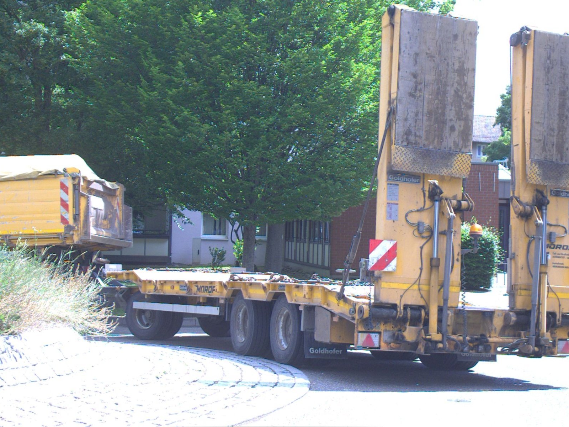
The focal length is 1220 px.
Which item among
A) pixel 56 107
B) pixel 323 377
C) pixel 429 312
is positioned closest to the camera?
pixel 429 312

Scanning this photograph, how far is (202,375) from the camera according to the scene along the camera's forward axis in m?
11.6

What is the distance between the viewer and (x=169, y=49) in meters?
24.4

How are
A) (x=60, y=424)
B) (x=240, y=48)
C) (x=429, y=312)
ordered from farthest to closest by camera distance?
(x=240, y=48), (x=429, y=312), (x=60, y=424)

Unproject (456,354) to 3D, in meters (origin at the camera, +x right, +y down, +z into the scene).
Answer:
(1.56, 1.27, 11.09)

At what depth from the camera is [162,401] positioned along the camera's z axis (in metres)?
9.43

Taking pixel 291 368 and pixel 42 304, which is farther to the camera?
pixel 291 368

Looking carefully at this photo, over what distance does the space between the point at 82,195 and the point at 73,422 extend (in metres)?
12.3

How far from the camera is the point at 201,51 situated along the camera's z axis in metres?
23.3

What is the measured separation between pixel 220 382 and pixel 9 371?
7.09ft

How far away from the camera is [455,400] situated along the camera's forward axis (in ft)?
36.2

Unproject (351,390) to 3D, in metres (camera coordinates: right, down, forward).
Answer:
(0.62, 1.63, 11.29)

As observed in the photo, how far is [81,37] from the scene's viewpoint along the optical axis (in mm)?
24988

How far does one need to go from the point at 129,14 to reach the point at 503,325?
14.8 meters

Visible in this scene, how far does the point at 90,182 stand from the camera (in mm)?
19961

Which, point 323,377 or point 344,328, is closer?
point 344,328

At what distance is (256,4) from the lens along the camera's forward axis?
2558cm

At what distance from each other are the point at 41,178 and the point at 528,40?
1056 centimetres

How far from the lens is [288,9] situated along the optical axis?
75.1 ft

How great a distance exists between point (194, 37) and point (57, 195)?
16.0 feet

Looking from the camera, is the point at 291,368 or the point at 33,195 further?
the point at 33,195

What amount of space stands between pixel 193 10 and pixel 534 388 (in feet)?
43.4

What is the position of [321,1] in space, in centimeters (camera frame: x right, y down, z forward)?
(70, -395, 2296)
